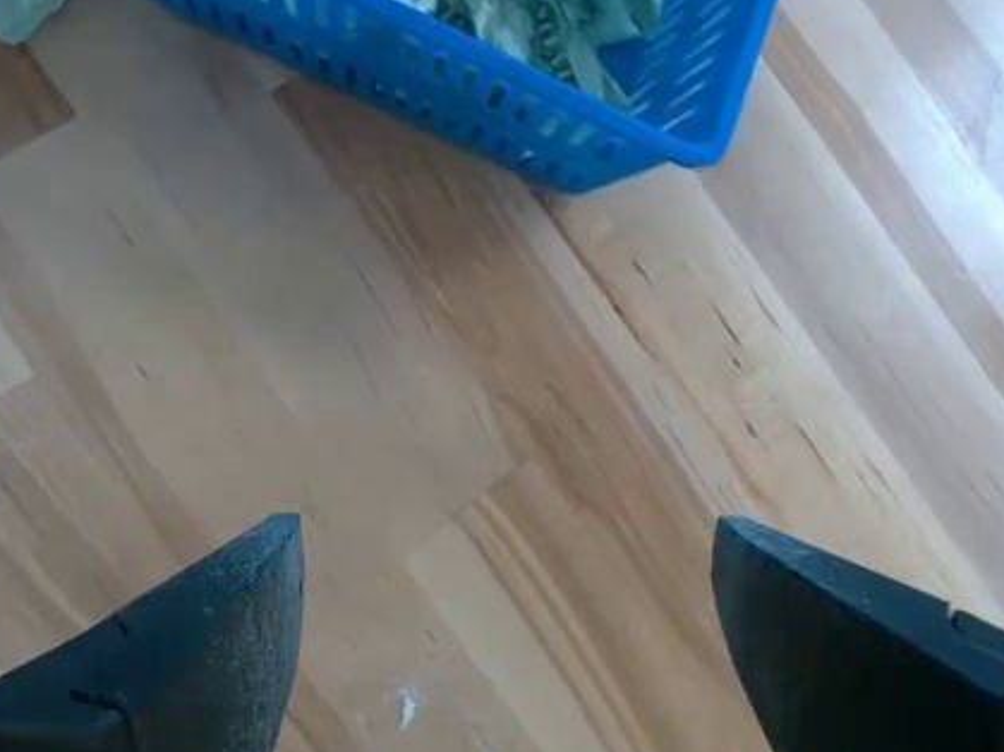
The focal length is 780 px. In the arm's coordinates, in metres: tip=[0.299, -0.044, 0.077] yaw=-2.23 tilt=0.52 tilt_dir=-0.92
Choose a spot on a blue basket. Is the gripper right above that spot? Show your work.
Blue basket: at (324, 25)
Spot straight below the gripper: (434, 535)
Offset right in the image ≈ -0.031 m
Offset up in the image ≈ 0.112 m
Image right, in the arm's axes = (cos(yaw), sin(yaw)) = (cos(-2.23), sin(-2.23)) = (-0.612, -0.790)
Image up, in the arm's axes = (-sin(yaw), cos(yaw)) = (0.790, -0.612)
Move = offset right * image right + offset up * image up = -0.031 * (-0.612, -0.790) + 0.112 * (0.790, -0.612) = (0.107, -0.044) m
Goal = tip + move = (0.299, -0.044) + (0.107, -0.044) = (0.406, -0.088) m
Distance to move = sqrt(0.107^2 + (-0.044)^2) = 0.116 m
Lined up (within 0.02 m)? 0.116 >= 0.02, so no
